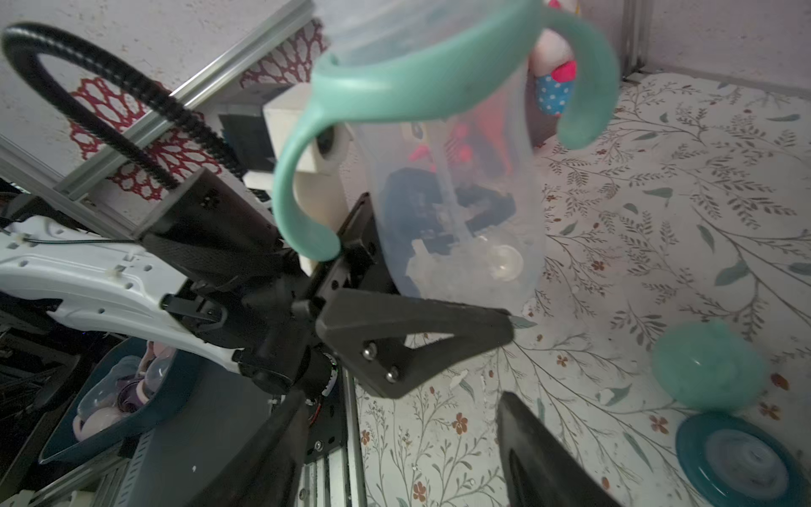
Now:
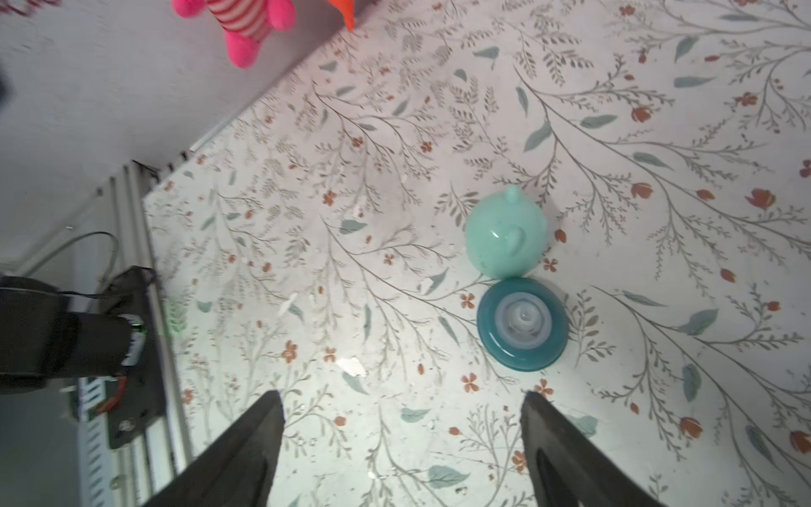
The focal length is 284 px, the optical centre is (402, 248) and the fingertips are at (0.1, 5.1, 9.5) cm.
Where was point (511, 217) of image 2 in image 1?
[720, 348]
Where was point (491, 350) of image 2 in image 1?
[700, 487]
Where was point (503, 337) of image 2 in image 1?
[720, 475]
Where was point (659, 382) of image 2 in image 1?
out of view
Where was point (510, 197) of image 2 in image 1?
[717, 329]
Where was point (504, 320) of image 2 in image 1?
[720, 456]
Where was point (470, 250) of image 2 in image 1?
[660, 372]
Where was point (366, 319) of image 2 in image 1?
[539, 413]
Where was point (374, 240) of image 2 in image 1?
[546, 340]
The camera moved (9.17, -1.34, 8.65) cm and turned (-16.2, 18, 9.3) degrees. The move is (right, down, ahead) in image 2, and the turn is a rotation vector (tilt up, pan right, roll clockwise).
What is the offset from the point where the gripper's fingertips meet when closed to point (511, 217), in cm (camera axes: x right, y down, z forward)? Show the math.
Same point in image 1: (720, 348)
Lens distortion: small
With the camera's turn undone = (720, 348) rotated by (16.2, -18, -9.3) degrees = (565, 218)
Shift in x = 565 - 511 = 54 px
Pixels from centre = 565 - 402 = 163 px
Depth = (focal length * move right - pixels from centre * move ahead) / shift = (284 * 9.17 - 163 * 8.65) / 54 = (2604.28 - 1409.95) / 54 = 1194.33 / 54 = 22.1 cm
Right of the camera = (x - centre x) * depth / focal length = (511 - 402) * 22.1 / 284 = 8.5 cm
Down from the camera = (y - centre y) * depth / focal length = (217 - 248) * 22.1 / 284 = -2.4 cm
From the fingertips = (right, down, depth) - fingertips = (8.5, -2.4, 22.1) - (0.1, 5.1, 9.5) = (8.4, -7.5, 12.6) cm
Would closing now pinch that exact spot? no
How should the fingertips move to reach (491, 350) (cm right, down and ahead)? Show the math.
Same point in image 1: (700, 487)
Lens distortion: small
With the camera's turn undone = (700, 487) rotated by (16.2, -18, -9.3) degrees = (549, 314)
Shift in x = 549 - 491 = 58 px
Pixels from centre = 549 - 402 = 147 px
Depth = (focal length * move right - pixels from centre * move ahead) / shift = (284 * 9.17 - 147 * 8.65) / 58 = (2604.28 - 1271.55) / 58 = 1332.73 / 58 = 23.0 cm
Right of the camera ~ 7.2 cm
Down from the camera ~ 7.7 cm
From the fingertips = (right, down, depth) - fingertips = (7.2, 7.7, 23.0) - (0.1, 5.1, 9.5) = (7.1, 2.6, 13.5) cm
Would closing now pinch that exact spot? no
